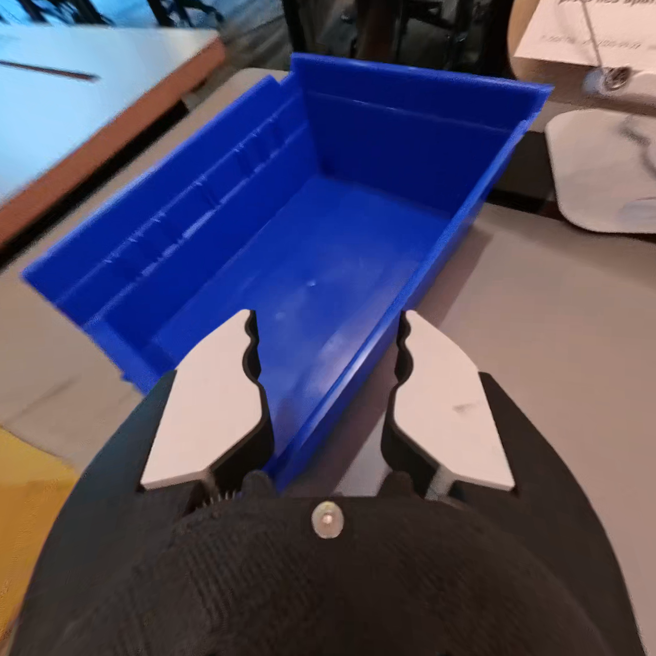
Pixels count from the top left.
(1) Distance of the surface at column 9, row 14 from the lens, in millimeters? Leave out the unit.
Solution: 2998
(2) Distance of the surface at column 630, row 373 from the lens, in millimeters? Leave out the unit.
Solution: 183
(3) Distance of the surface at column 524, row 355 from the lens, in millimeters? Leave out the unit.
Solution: 200
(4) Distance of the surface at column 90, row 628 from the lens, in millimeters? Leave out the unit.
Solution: 39
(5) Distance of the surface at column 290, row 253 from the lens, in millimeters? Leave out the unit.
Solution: 276
